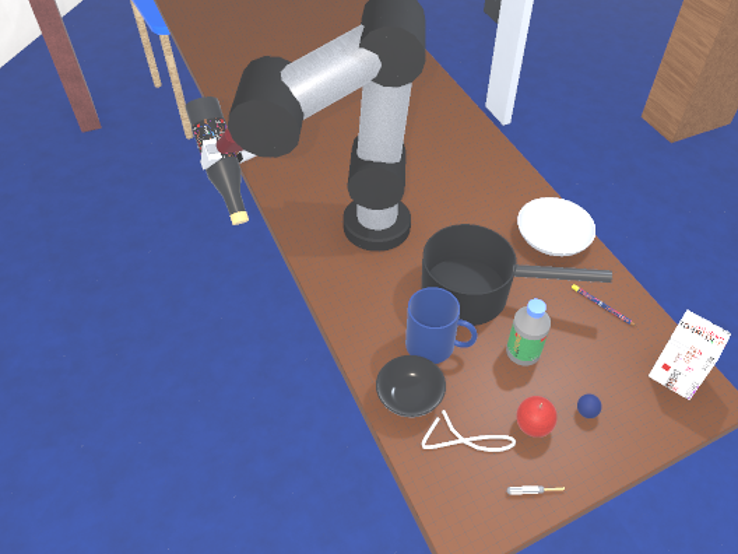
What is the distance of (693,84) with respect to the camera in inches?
94.72

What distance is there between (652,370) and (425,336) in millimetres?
401

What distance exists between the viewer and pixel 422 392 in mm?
1109

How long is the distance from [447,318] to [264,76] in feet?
1.640

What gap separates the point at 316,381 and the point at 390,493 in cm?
38.9

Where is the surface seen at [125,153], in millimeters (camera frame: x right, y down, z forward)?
(-893, -459, 2557)

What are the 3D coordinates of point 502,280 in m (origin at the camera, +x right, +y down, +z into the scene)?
(0.258, 0.007, 1.263)

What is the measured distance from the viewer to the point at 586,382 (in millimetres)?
1120

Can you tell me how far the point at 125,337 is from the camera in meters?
2.023

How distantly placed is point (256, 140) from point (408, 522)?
1075 millimetres

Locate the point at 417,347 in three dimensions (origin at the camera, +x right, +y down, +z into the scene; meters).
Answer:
(0.083, 0.119, 1.125)

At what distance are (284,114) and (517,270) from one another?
1.603ft

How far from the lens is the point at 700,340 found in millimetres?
1019

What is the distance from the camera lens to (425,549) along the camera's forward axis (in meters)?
1.613

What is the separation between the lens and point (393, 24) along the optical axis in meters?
0.963

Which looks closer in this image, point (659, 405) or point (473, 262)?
point (659, 405)

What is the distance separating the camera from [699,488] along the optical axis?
66.41 inches

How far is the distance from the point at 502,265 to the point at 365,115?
0.382 metres

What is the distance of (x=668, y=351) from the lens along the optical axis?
105.6 centimetres
